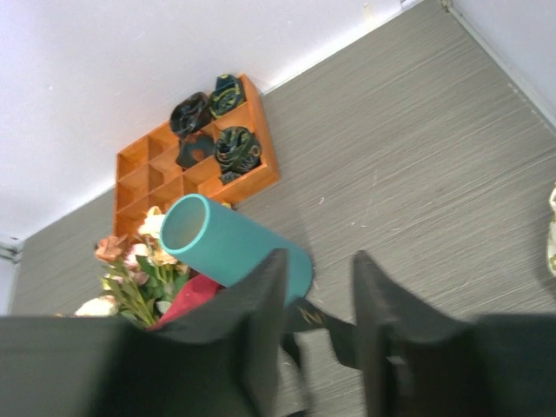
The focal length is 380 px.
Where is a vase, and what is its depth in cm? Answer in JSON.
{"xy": [213, 238], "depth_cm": 38.7}
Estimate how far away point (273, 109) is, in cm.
74.9
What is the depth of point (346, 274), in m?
0.531
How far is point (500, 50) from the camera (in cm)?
57.6
